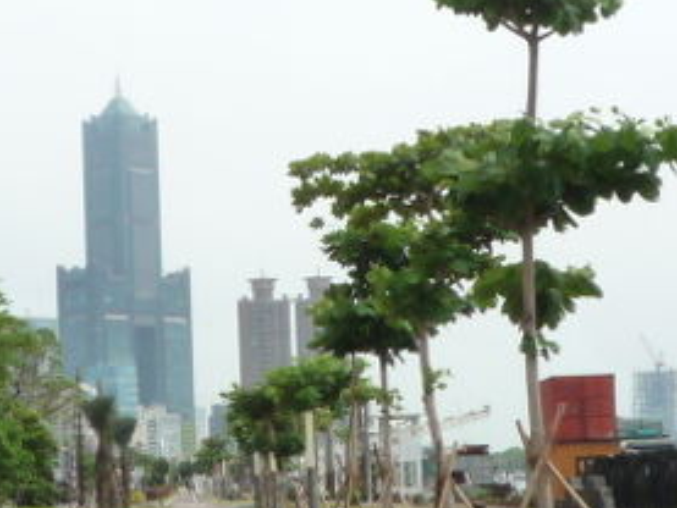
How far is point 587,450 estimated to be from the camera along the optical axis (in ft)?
177

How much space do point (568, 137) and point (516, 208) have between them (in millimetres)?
951

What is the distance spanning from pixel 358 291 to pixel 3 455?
126 ft

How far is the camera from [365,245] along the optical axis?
23.9 meters

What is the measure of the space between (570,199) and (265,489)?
5429 centimetres

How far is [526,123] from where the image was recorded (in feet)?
49.9

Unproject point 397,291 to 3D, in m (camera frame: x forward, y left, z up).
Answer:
(20.44, -0.72, -0.48)

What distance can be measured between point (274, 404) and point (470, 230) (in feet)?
107

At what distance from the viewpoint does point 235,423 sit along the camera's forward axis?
65948 millimetres

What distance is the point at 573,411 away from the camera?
54012 mm

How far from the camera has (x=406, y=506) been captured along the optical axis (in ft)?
192

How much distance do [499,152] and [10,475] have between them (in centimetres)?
4947

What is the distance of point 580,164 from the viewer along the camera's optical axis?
49.8 feet

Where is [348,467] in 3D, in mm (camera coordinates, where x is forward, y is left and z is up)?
(33925, -205, -4462)

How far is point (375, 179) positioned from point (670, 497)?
80.7 ft

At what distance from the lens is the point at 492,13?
16216 millimetres

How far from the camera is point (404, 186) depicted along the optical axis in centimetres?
2285

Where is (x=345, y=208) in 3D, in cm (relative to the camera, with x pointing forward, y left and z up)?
(2336, -10, 64)
